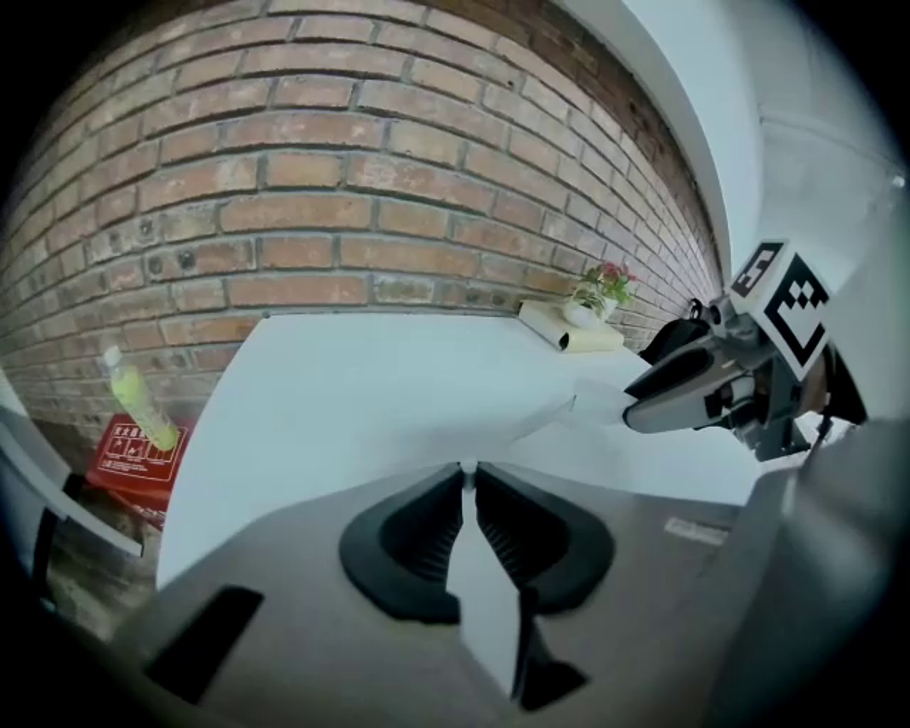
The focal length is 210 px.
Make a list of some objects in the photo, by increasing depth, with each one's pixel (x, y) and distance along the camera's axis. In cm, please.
- yellow book: [545, 319]; 40.0 cm
- potted plant: [600, 290]; 41.0 cm

